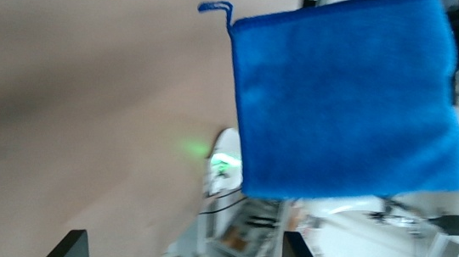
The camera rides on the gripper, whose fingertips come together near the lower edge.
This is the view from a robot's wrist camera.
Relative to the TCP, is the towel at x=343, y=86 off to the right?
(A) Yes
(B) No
(A) Yes
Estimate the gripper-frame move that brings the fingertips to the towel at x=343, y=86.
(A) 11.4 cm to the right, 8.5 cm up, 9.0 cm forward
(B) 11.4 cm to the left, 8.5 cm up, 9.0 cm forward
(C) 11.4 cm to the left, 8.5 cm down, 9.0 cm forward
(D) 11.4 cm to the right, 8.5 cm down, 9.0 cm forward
(A) 11.4 cm to the right, 8.5 cm up, 9.0 cm forward
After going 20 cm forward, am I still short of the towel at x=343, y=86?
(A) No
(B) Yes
(A) No
